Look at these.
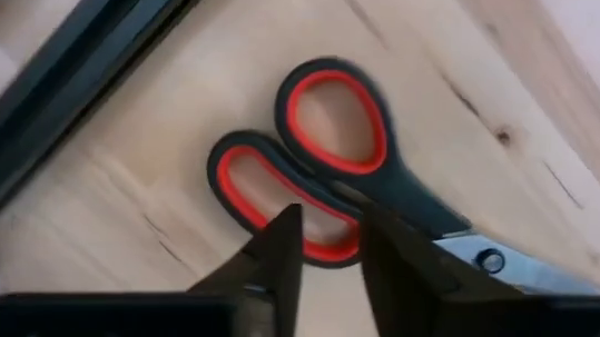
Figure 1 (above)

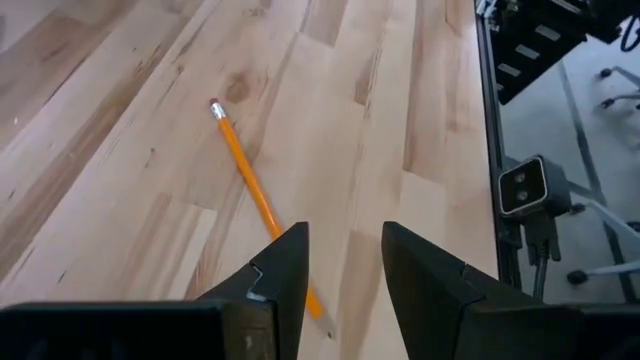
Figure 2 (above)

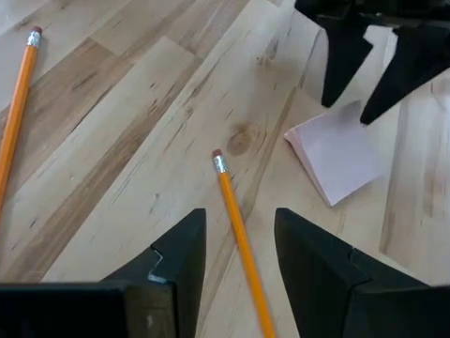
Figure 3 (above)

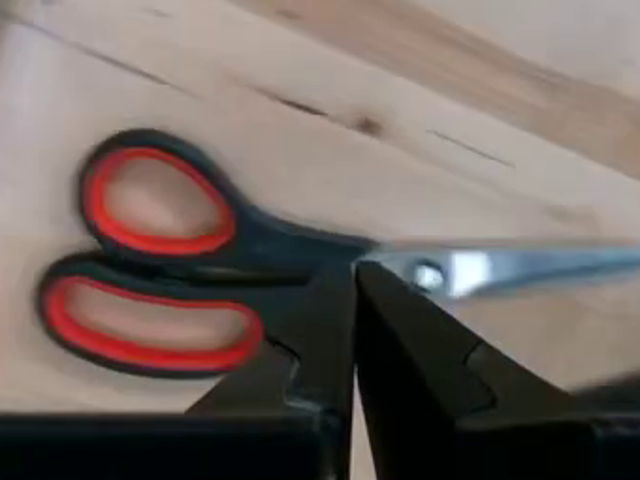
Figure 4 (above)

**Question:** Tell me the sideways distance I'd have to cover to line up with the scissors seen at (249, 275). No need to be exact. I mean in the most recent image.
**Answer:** Left: 1 inch

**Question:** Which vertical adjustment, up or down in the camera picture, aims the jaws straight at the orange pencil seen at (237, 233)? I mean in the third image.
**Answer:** Down

